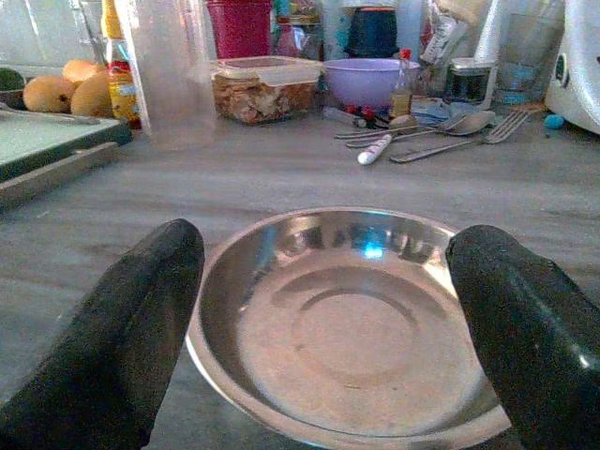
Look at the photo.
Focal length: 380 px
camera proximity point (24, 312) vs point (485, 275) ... point (485, 275)
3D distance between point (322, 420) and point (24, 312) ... 6.0 in
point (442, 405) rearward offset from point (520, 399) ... 2.5 in
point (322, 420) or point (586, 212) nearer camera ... point (322, 420)
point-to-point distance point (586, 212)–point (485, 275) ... 9.2 in
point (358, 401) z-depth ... 5.3 in
